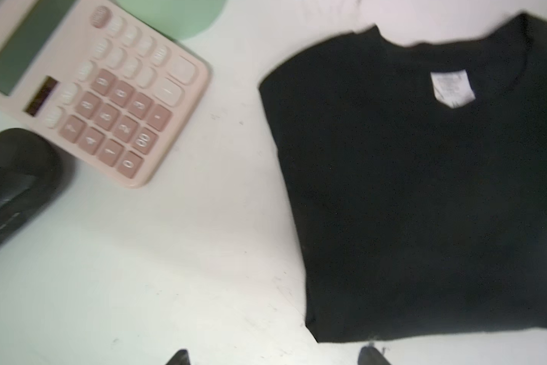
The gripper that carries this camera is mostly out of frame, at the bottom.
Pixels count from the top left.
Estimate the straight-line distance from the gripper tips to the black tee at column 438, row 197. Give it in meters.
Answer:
The black tee at column 438, row 197 is 0.190 meters away.
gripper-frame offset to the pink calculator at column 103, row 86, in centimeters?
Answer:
It's 14.1 centimeters left, 8.1 centimeters up and 16.6 centimeters forward.
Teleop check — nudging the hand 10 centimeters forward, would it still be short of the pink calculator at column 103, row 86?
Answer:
yep
